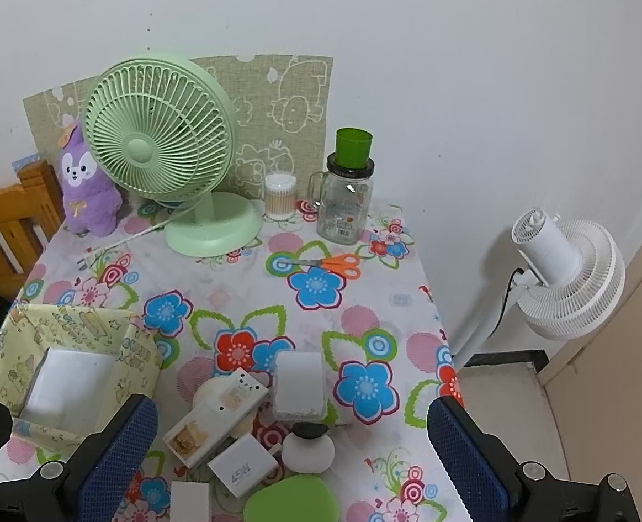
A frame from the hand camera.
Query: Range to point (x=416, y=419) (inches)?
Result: around 14.1 inches
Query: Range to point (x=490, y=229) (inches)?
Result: around 30.0 inches
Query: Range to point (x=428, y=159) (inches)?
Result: around 25.1 inches
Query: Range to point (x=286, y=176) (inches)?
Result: around 23.1 inches
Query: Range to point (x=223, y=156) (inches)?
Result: around 15.6 inches
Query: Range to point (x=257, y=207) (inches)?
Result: around 25.0 inches
